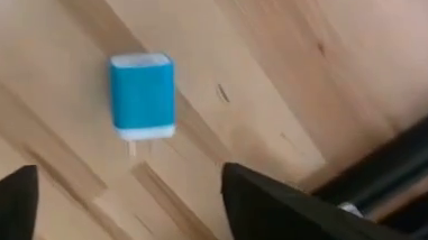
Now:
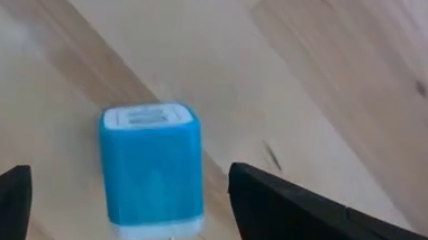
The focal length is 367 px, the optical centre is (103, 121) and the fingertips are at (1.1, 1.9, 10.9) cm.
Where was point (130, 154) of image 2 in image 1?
[130, 84]
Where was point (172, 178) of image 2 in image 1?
[155, 99]
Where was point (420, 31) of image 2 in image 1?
[321, 10]
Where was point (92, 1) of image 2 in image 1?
out of view
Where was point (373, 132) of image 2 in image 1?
[288, 74]
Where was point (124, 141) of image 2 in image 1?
[125, 75]
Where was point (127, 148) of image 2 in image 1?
[128, 80]
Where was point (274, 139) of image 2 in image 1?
[222, 77]
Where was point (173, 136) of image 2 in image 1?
[157, 72]
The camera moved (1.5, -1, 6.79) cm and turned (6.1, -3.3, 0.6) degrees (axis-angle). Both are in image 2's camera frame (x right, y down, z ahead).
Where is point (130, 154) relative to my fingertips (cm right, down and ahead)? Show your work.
Match in image 1: (130, 84)
Lens distortion: small
Without the rotation = (130, 84) rotated by (-6.1, 3.3, -0.6) degrees = (151, 123)
Shift in y = 123 − 154 = -31 px
Pixels from centre = 123 − 121 = 2 px
Depth = (focal length × move down − pixels from centre × move ahead) / shift = (367 × (-1) − 2 × 6.79) / (-31) = (-367 − 13.58) / (-31) = -380.58 / (-31) = 12.3 cm
Right of the camera = (x − centre x) × depth / focal length = (130 − 103) × 12.3 / 367 = 0.9 cm
Down from the camera = (y − centre y) × depth / focal length = (154 − 121) × 12.3 / 367 = 1.1 cm
Offset = (right, down, depth) − fingertips = (0.9, 1.1, 12.3) − (1.1, 1.9, 10.9) = (-0.2, -0.8, 1.4) cm
Would closing now pinch that exact spot? no
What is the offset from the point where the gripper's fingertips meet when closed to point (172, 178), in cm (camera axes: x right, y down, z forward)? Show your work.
Match in image 1: (155, 99)
Lens distortion: small
Without the rotation = (155, 99) rotated by (-6.1, 3.3, -0.6) degrees = (177, 137)
Shift in y = 137 − 178 = -41 px
Pixels from centre = 137 − 121 = 16 px
Depth = (focal length × move down − pixels from centre × move ahead) / shift = (367 × (-1) − 16 × 6.79) / (-41) = (-367 − 108.64) / (-41) = -475.64 / (-41) = 11.6 cm
Right of the camera = (x − centre x) × depth / focal length = (172 − 103) × 11.6 / 367 = 2.2 cm
Down from the camera = (y − centre y) × depth / focal length = (178 − 121) × 11.6 / 367 = 1.8 cm
Offset = (right, down, depth) − fingertips = (2.2, 1.8, 11.6) − (1.1, 1.9, 10.9) = (1.1, -0.1, 0.7) cm
Would closing now pinch that exact spot? maybe
